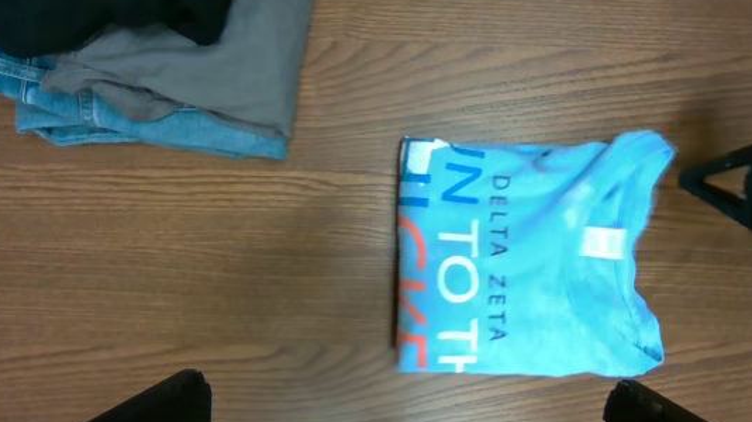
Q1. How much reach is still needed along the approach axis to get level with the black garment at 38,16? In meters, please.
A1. 0.262 meters

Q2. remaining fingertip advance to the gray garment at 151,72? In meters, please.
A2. 0.290 meters

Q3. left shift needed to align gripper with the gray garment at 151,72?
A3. Yes

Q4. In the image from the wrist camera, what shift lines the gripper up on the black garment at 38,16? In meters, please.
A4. 0.247 meters left, 0.070 meters up

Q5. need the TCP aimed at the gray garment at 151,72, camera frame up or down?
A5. Up

